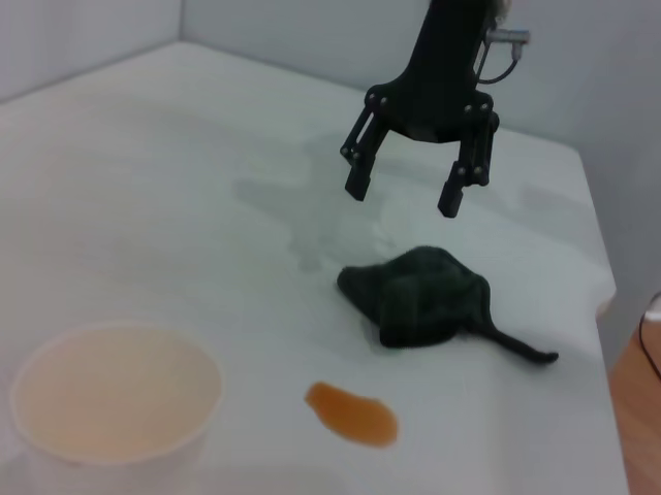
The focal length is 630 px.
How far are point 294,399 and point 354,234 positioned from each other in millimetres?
209

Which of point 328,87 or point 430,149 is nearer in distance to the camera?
point 430,149

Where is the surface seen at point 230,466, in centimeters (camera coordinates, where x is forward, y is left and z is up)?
(30.6, 4.5, -10.5)

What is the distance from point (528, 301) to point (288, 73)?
53.9 cm

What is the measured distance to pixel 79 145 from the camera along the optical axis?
0.566 meters

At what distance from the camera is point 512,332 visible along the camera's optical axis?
0.455 m

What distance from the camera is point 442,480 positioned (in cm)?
32.5

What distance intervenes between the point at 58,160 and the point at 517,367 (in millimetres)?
401

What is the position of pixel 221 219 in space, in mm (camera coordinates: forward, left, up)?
(508, 82, 25)

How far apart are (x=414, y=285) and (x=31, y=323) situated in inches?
9.39

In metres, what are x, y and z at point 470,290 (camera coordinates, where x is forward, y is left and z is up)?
(0.458, -0.107, -0.029)

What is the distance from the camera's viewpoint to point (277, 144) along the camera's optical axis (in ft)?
2.181

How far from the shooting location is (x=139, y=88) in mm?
721

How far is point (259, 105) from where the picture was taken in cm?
75.8

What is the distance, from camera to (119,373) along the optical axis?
25.3 cm

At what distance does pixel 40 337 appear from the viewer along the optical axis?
0.354 meters

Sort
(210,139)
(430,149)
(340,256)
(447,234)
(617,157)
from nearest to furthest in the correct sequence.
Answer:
(340,256) → (447,234) → (210,139) → (430,149) → (617,157)

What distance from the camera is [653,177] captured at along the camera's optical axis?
851 millimetres

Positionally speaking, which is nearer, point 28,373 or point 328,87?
point 28,373

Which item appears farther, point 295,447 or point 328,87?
point 328,87

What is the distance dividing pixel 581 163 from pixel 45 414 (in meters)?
0.810

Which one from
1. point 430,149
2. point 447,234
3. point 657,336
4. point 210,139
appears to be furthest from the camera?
point 657,336

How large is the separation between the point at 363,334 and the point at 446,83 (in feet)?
0.572
